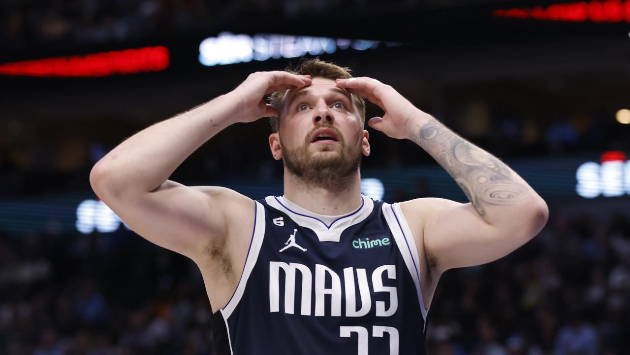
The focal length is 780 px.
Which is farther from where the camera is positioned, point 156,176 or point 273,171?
point 273,171

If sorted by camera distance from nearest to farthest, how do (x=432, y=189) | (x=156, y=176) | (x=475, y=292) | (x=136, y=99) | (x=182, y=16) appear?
(x=156, y=176) < (x=475, y=292) < (x=432, y=189) < (x=182, y=16) < (x=136, y=99)

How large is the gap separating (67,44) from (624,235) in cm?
1035

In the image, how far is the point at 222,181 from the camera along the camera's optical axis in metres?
14.3

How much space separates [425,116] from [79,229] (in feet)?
43.6

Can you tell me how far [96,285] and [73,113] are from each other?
20.5 ft

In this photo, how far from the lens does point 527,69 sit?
14.3m

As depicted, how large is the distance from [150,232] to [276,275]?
1.65 ft

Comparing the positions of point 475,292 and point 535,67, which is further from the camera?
point 535,67

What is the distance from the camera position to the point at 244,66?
13438 millimetres

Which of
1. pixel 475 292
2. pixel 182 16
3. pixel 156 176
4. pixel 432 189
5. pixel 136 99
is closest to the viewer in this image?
pixel 156 176

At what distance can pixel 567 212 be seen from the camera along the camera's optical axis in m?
11.9

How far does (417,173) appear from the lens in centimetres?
1269

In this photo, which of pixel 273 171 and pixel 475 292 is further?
pixel 273 171

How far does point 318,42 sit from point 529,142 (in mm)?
3869

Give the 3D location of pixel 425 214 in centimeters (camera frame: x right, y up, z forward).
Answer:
(47, -16, 328)

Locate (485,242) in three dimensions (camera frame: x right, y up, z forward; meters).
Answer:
(0.66, -0.25, 3.01)

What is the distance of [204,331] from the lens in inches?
434

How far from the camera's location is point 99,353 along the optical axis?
11594 millimetres

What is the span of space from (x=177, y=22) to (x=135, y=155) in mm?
11901

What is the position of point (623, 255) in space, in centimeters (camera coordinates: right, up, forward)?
(391, -98, 992)

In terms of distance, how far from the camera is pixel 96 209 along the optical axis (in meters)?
15.1

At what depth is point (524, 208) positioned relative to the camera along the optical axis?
2.90 m
